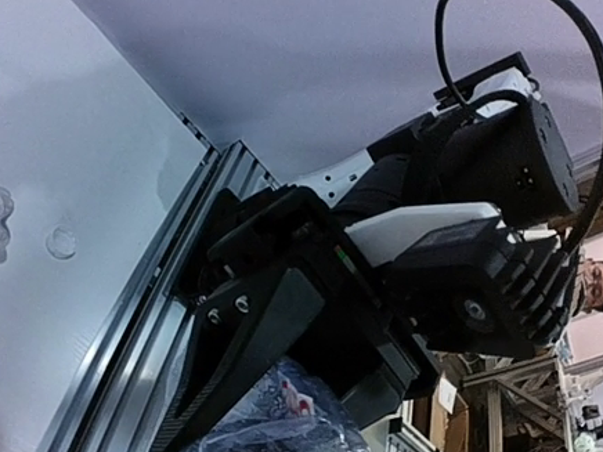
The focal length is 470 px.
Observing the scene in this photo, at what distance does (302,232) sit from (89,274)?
0.355 m

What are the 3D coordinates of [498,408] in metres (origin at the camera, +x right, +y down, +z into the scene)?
(1.449, 1.301, 3.075)

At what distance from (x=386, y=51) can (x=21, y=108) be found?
1.532 ft

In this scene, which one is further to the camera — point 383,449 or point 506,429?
point 506,429

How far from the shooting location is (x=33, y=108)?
1.515 ft

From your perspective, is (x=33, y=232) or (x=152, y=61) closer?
(x=33, y=232)

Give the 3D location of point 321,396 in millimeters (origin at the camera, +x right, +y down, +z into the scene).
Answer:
(7, 55, 147)

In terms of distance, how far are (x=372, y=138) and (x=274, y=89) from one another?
0.164m

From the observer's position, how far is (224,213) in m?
0.650

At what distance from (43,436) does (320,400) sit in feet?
1.093

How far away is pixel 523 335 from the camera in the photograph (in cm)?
13.1

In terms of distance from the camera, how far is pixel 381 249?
0.176 metres

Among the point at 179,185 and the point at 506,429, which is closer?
the point at 179,185

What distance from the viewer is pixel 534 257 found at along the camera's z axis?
12.5 cm

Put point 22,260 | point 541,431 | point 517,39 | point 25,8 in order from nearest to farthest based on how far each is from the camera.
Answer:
point 22,260 < point 25,8 < point 517,39 < point 541,431

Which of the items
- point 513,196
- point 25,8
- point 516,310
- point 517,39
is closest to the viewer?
point 516,310

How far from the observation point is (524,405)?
2991 millimetres

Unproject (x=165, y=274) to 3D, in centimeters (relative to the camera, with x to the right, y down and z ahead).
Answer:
(-16.0, 5.7, 54.1)

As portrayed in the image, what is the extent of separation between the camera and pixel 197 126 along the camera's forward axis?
74.8 centimetres

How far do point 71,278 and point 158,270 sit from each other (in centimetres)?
12.0

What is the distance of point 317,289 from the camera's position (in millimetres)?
170

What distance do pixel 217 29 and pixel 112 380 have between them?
49.0cm

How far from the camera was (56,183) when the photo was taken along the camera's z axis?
458 mm
